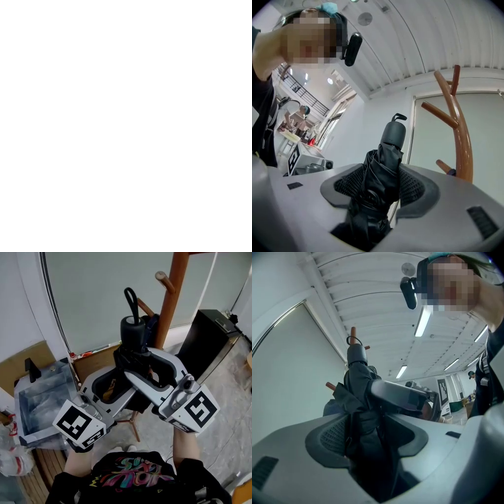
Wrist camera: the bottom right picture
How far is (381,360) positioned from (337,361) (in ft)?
5.505

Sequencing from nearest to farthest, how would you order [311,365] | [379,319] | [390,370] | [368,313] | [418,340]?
[311,365], [368,313], [379,319], [418,340], [390,370]

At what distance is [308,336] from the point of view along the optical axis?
0.692m

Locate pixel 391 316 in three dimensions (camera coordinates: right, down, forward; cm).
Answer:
(32.0, -132.7, 134.1)

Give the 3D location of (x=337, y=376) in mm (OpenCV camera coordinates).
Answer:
(-902, -39, 1502)

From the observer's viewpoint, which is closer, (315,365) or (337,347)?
(315,365)

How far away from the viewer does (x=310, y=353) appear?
2.490ft

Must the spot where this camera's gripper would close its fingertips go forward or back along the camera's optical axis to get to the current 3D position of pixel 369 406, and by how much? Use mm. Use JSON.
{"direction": "back", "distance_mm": 21}

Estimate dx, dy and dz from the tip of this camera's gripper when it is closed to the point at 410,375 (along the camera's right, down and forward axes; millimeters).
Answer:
(2054, -189, 4430)

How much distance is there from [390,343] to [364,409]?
231.3 cm

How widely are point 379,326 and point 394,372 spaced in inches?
103.91

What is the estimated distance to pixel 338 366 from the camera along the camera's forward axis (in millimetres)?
1587

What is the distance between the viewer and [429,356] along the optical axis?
2.959m

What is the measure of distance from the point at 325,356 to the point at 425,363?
158.01 inches

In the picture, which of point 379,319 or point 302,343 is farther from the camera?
point 379,319

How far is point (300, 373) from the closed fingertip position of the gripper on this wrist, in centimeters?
101.0

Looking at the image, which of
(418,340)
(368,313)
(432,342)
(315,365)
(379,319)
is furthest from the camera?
(432,342)

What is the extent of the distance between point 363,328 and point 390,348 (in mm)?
1073

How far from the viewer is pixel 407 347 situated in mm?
2361

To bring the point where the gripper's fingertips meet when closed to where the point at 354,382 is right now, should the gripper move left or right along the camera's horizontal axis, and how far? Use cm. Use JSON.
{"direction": "left", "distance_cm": 2.4}

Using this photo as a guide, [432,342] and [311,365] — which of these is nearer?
[311,365]

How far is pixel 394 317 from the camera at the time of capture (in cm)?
137.1

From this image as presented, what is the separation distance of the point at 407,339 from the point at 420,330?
69.2 cm

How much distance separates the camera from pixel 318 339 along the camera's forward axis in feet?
2.986

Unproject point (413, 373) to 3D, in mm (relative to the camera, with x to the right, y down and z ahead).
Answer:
(2099, -299, 4237)

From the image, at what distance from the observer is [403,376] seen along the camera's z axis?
14.570ft

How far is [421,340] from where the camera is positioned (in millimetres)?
1957
